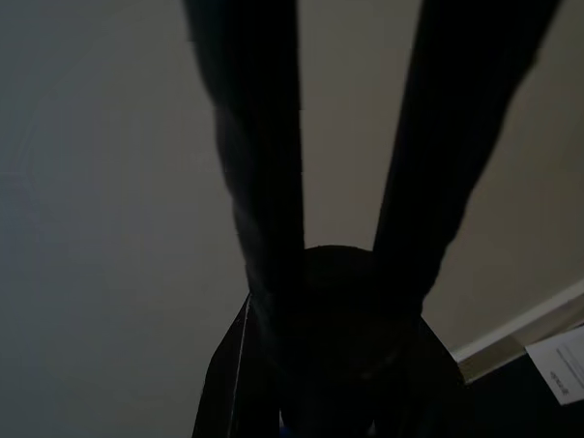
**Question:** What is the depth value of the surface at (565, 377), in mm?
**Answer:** Approx. 471 mm.

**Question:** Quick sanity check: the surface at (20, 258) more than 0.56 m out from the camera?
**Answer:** No.

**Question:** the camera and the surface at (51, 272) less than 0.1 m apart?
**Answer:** No.

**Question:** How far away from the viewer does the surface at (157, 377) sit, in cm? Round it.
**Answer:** Approx. 41 cm.

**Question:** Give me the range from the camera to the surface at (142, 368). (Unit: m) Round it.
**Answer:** Approx. 0.40 m.

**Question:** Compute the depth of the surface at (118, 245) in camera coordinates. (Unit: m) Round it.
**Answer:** Approx. 0.31 m.

